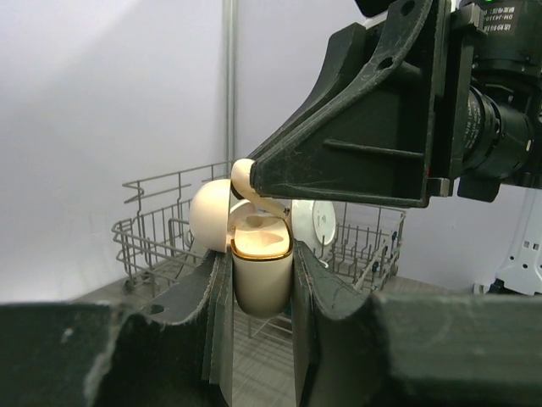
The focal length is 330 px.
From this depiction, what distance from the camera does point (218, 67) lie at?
3.168 ft

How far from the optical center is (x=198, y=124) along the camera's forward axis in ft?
3.065

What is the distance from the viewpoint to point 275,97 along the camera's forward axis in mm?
948

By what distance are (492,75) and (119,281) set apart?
77.4 cm

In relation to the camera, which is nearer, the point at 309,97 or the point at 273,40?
the point at 309,97

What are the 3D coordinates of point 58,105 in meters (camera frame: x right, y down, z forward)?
(-0.402, -0.187, 0.618)

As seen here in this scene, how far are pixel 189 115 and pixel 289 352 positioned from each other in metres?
0.650

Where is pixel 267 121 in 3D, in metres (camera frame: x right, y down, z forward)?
(-0.014, -0.245, 0.976)

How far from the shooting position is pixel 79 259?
2.308ft

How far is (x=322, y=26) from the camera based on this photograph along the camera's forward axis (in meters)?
0.843

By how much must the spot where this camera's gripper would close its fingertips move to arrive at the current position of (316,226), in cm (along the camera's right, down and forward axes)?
(10.1, 2.9, 58.6)

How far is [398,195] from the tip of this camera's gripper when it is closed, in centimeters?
6.8

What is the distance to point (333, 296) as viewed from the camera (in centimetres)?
8.3

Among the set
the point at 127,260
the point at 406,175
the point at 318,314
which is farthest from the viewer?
the point at 127,260

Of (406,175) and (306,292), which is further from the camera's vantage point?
(406,175)

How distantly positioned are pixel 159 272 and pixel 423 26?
0.752 meters

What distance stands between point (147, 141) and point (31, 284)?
386 mm

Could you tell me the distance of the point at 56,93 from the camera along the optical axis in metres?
0.612

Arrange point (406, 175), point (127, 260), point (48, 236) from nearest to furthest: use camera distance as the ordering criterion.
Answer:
point (406, 175) → point (48, 236) → point (127, 260)

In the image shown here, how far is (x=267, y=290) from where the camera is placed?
4.44 inches

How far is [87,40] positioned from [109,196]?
317mm

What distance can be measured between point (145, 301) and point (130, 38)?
22.11 inches

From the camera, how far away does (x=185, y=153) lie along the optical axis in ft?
2.987

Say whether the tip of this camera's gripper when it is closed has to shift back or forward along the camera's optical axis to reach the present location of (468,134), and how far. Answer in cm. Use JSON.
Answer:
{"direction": "forward", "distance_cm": 2.9}

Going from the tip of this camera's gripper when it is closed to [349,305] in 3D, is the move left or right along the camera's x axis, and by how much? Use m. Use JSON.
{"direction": "right", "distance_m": 0.021}

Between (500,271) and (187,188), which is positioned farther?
(187,188)

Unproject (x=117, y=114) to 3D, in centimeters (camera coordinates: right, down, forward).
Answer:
(-33.7, -19.9, 72.1)
